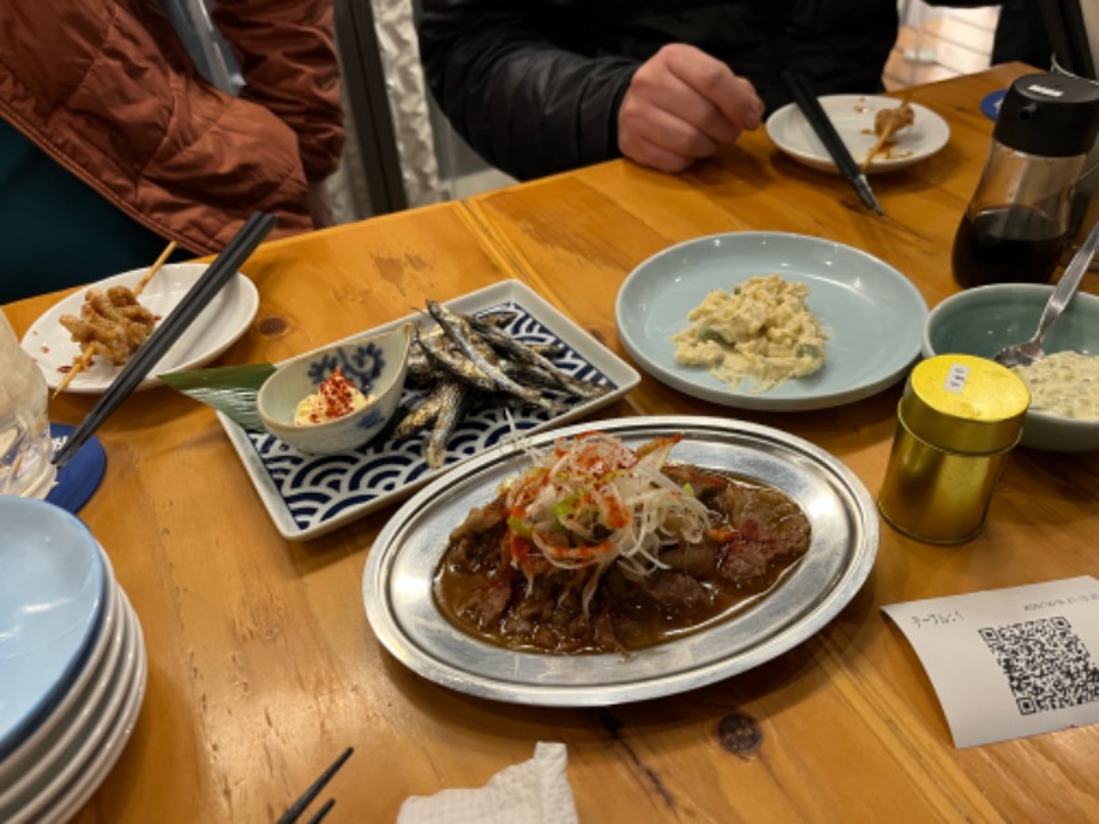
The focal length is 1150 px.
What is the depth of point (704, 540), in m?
0.515
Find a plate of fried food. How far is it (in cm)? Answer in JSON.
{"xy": [129, 322], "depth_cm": 66.7}
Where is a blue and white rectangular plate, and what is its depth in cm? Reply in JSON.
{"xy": [403, 462], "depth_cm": 58.8}
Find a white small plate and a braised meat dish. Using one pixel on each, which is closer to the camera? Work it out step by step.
White small plate: at (835, 298), depth ≈ 67.9 cm
Braised meat dish: at (616, 551), depth ≈ 49.9 cm
Compare the depths: 49.9 < 67.9
Closer: braised meat dish
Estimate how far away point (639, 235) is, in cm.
76.3
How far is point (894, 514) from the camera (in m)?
0.538
